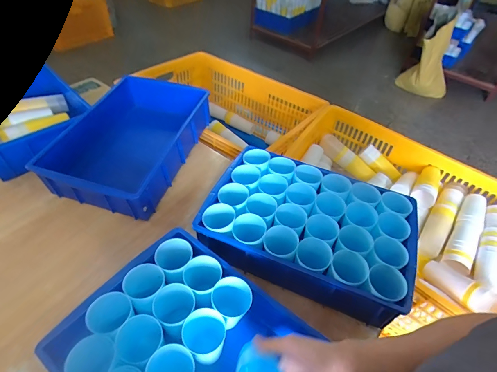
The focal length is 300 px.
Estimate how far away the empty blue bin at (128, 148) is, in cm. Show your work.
Edge pixels: (158, 80), (81, 203)
Actual size ~ 37.6 cm
Size in the image = sqrt((158 - 81)**2 + (203 - 80)**2) = 145 px
Depth = focal length * actual size / size in the image = 300 * 37.6 / 145 = 77.8 cm
